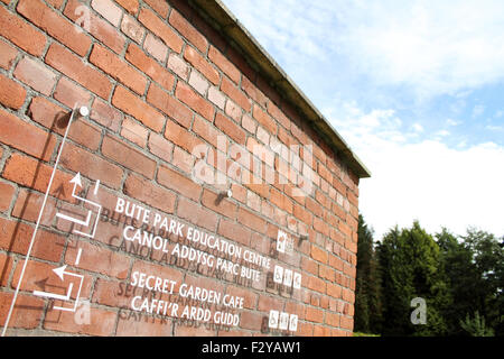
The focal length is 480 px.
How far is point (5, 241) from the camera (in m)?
1.086
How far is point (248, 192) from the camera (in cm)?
166.1
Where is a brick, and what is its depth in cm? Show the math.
Location: (46, 278)
Edges: (15, 272), (90, 288)
Span in pixels = sqrt((90 - 15)**2 + (288 - 272)**2) = 77 px
Actual span ~ 18.0 cm
Distance from the camera = focal length * actual span / span in pixels = 480 * 18.0 / 77 = 112.2 cm
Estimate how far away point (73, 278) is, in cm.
118.2
